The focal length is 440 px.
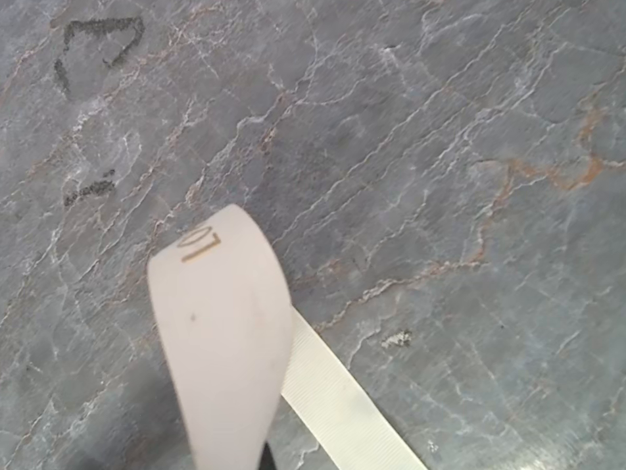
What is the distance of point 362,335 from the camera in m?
0.178

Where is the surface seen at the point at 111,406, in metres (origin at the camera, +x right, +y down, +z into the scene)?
(-0.088, 0.069, 0.182)

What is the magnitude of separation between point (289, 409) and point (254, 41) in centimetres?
14.3

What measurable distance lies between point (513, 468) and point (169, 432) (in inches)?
5.07

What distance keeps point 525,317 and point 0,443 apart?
0.738 feet

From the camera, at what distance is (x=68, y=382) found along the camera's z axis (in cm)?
18.4

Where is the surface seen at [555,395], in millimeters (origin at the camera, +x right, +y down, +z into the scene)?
(82, 52, 173)

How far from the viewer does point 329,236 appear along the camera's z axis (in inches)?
7.12

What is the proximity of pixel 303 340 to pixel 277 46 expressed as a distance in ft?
0.377

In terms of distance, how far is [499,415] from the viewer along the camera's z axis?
6.85 inches

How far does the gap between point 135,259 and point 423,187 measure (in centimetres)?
12.2

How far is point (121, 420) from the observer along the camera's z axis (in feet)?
0.597

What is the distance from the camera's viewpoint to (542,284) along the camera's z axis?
0.576 ft

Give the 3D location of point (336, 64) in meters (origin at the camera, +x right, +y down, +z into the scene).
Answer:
(0.008, -0.066, 0.184)

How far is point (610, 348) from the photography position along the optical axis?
0.568 ft

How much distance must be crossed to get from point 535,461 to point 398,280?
2.85 inches

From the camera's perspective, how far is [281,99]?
0.185 meters

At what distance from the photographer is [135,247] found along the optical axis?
0.185 metres
